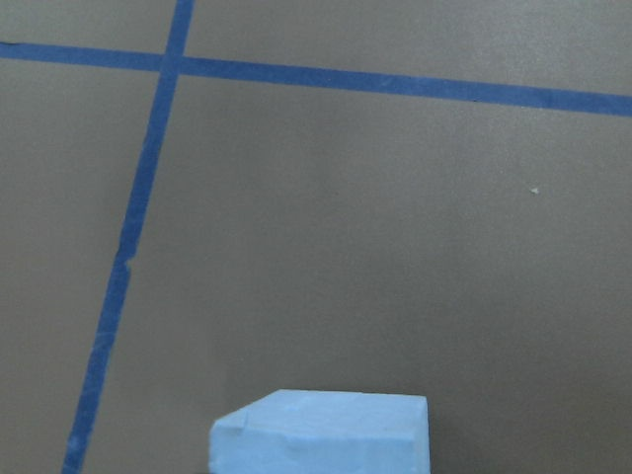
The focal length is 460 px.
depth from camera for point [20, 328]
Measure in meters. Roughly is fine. Around 0.21 meters
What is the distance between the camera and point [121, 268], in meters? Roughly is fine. Around 0.21 meters
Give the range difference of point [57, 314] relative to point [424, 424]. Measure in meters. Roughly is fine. Around 0.05 meters
